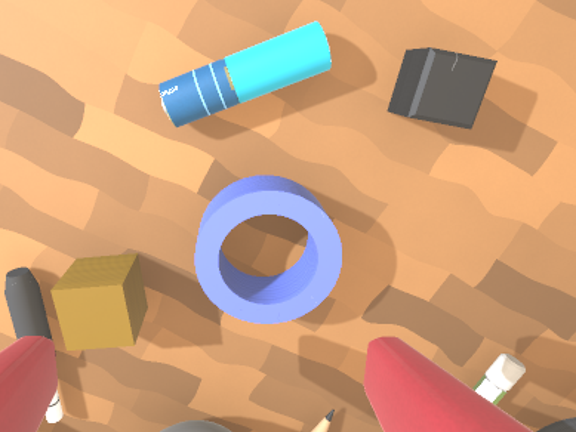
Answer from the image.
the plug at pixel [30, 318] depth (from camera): 13.6 cm
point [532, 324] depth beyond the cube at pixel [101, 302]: 5.3 cm
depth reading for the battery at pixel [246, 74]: 11.6 cm
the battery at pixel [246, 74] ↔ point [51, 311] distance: 11.7 cm
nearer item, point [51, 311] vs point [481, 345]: point [51, 311]
